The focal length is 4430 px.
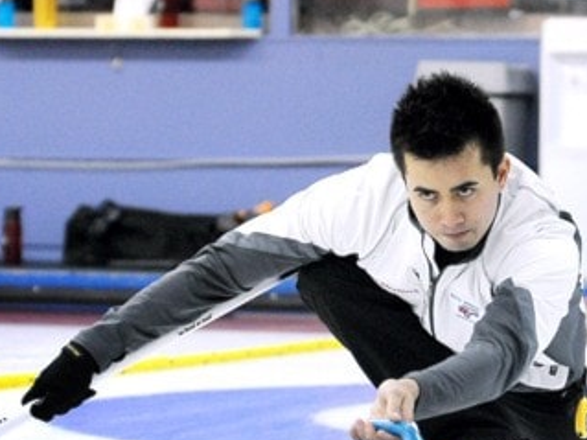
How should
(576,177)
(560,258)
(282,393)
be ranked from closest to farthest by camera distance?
(560,258), (282,393), (576,177)

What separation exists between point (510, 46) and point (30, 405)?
11542 millimetres

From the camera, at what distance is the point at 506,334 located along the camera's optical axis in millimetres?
7224

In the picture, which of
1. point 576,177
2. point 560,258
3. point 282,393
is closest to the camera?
point 560,258

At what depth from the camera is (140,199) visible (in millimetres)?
19925

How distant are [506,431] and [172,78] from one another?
38.6 feet

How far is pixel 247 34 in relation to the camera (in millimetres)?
19592

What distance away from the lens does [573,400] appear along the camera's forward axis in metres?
8.43

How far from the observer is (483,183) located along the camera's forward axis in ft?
25.0

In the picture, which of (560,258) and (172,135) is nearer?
(560,258)

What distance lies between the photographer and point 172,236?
62.7ft

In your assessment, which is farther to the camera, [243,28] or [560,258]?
[243,28]

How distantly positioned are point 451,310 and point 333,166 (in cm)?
1133

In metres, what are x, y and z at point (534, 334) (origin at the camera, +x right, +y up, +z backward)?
(0.40, -0.19, -7.31)

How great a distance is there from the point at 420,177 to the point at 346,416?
328 cm

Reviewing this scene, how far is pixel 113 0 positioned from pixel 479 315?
1224 cm

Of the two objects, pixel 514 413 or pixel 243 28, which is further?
pixel 243 28

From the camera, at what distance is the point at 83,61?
20.3 metres

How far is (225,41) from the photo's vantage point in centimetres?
1980

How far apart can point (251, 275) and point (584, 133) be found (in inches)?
378

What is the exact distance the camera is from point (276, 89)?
64.4 ft

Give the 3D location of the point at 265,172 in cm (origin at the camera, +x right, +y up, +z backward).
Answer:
(-12, 21, -1965)

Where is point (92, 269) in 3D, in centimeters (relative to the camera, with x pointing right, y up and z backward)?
(-84, -21, -1853)
